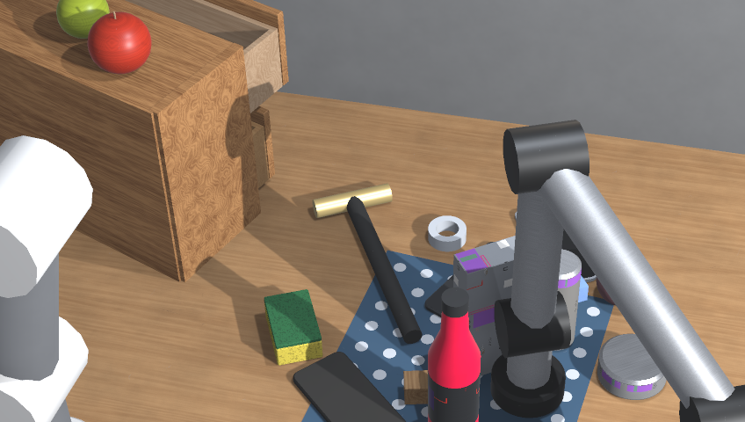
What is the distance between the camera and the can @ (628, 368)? 170 cm
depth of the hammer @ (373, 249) 188 cm
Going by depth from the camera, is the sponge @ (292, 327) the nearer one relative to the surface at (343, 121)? yes
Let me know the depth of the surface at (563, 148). 143 cm
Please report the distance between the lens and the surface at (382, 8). 208 cm
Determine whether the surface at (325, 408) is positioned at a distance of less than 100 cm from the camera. no
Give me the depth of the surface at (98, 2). 178 cm
